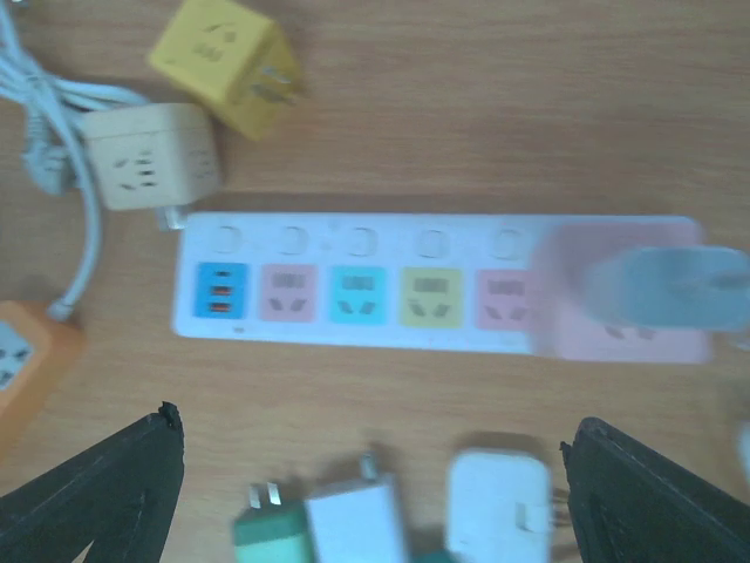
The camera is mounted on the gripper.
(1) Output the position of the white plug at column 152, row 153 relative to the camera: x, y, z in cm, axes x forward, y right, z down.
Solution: (26.0, -12.4, -7.1)
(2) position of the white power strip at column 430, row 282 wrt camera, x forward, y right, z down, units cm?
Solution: (26.1, 3.3, 0.2)
